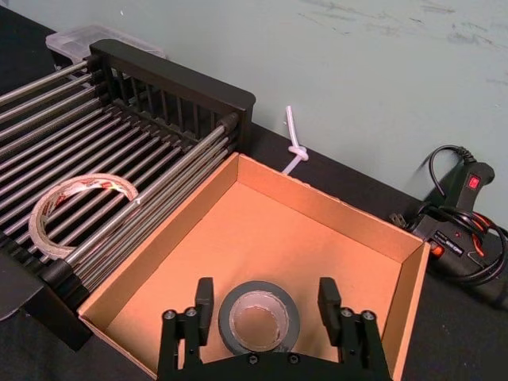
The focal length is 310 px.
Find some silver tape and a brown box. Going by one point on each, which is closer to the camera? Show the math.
Silver tape: pixel (258, 286), depth ≈ 24.0 cm
Brown box: pixel (317, 211), depth ≈ 31.2 cm
Depths: 24.0 < 31.2
Closer to the camera: silver tape
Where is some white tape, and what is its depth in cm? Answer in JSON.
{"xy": [87, 180], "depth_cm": 30.7}
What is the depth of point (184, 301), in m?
0.254
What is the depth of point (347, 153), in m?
0.379
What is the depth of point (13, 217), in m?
0.287
